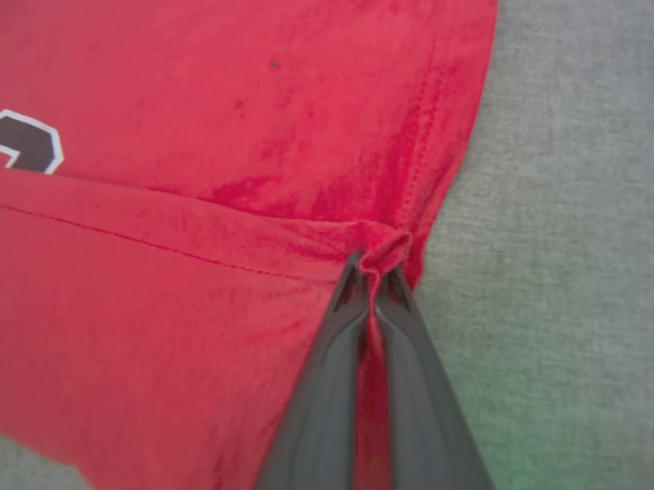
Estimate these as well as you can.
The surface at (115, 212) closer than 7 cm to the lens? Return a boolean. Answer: false
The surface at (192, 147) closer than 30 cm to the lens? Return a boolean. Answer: true
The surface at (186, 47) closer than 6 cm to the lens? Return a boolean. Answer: false
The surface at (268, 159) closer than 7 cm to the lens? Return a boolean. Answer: false
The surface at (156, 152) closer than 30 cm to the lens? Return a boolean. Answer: true
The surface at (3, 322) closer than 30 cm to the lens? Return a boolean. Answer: true
